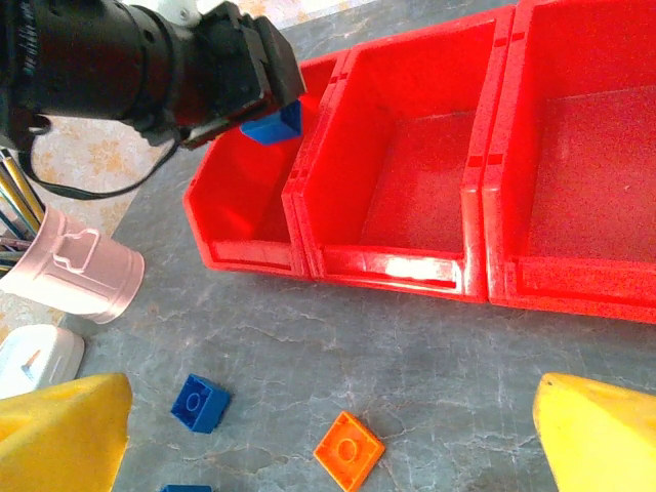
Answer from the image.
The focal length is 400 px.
To bring the tool in line with the small orange square, nudge it right.
From the viewpoint of this photo, the small orange square is 236 mm away.
The TCP, moving up or down in the tool frame to center on the small orange square, needs to go 142 mm down.
